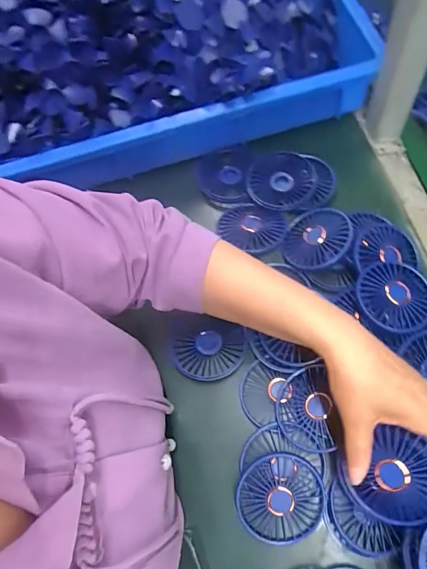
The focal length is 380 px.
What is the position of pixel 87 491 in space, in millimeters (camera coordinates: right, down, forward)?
(-74, 129, 237)

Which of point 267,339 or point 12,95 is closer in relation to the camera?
point 267,339

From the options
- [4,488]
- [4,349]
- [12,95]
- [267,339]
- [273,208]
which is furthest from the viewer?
[12,95]

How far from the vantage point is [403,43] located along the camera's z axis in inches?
16.86

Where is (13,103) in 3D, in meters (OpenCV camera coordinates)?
(-0.249, -0.227, 0.588)

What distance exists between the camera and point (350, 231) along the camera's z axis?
0.439 metres

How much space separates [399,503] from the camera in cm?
27.5

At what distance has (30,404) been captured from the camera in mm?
230

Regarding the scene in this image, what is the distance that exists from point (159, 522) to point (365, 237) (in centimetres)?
36.0

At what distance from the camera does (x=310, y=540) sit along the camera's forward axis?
34.8 centimetres

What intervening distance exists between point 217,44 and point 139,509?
20.11 inches

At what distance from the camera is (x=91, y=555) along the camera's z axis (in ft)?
0.727

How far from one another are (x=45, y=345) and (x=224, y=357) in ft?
0.735

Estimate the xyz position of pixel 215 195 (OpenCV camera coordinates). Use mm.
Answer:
(12, -109, 523)

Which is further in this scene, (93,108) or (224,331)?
(93,108)

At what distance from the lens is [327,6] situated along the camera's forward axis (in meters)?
0.547

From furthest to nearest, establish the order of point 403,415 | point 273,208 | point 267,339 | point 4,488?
point 273,208, point 267,339, point 403,415, point 4,488

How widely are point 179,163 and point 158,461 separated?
0.393 metres

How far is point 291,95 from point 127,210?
0.912ft

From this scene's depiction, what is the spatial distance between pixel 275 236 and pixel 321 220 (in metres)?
0.062

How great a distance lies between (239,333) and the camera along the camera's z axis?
438 millimetres

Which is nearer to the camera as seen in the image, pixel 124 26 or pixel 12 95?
pixel 124 26

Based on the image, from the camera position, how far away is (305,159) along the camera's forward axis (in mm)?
514
